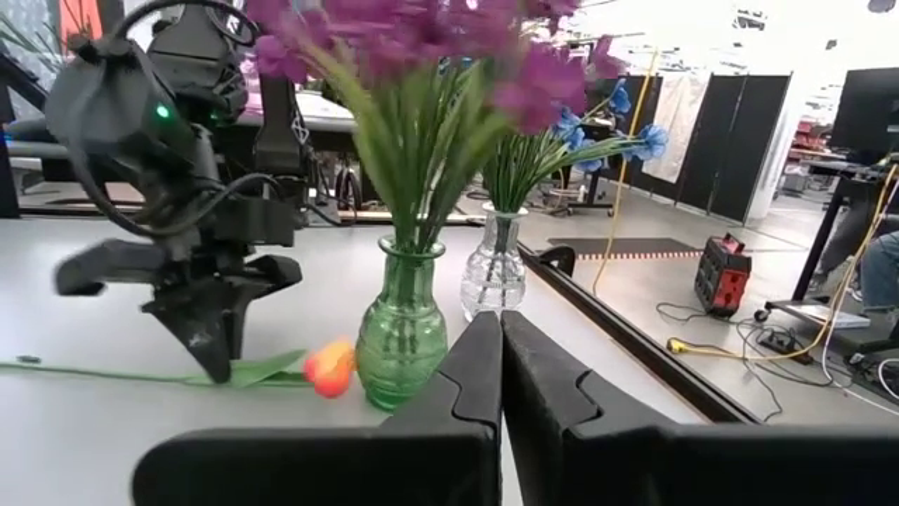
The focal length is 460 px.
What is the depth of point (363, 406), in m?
0.356
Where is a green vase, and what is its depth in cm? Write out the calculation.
Position in the image: (401, 345)
Endpoints: (364, 316), (446, 335)
Apparent size = √((446 - 364)² + (335 - 316)²) = 84 px
True size ≈ 6.7 cm
Depth = focal length × true size / apparent size = 460 × 6.7 / 84 = 36.7 cm
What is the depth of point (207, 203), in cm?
32.5
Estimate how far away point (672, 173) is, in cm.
563.6
